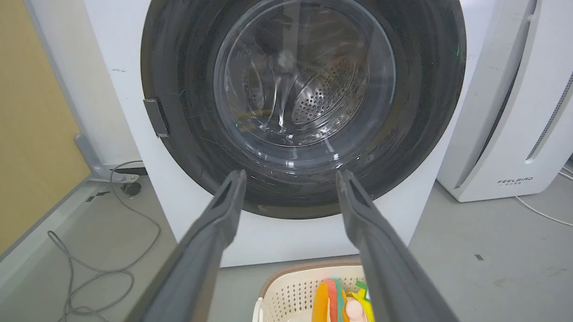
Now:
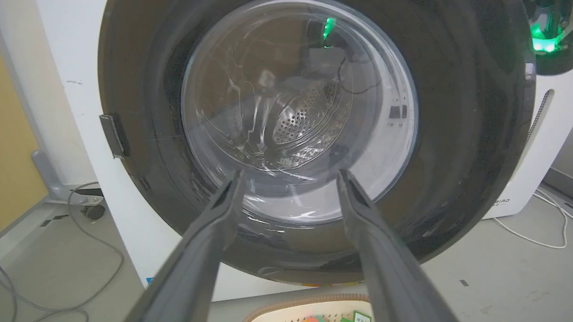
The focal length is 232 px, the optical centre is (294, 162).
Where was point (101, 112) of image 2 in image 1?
[143, 97]
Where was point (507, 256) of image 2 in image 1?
[525, 233]
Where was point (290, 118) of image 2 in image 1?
[309, 98]
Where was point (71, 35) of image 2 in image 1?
[114, 27]
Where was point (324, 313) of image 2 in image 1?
[341, 276]
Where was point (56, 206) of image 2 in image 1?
[98, 184]
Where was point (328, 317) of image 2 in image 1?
[344, 280]
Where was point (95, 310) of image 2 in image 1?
[138, 272]
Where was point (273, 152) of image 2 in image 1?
[293, 131]
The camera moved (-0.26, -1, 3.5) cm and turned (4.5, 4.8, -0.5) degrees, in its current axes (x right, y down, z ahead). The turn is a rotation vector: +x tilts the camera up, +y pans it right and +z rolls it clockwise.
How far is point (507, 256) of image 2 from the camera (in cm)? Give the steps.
Same point in image 1: (525, 233)
Lens distortion: too large to triangulate
Depth ≈ 71.4 cm
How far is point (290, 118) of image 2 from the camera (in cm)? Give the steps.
Same point in image 1: (309, 98)
Lens distortion: small
Corrected for the turn = (309, 98) rotated by (-4.5, -4.8, 0.5) degrees = (290, 117)
Shift in y = 117 − 118 = -1 px, too small to triangulate
Depth ≈ 40.5 cm
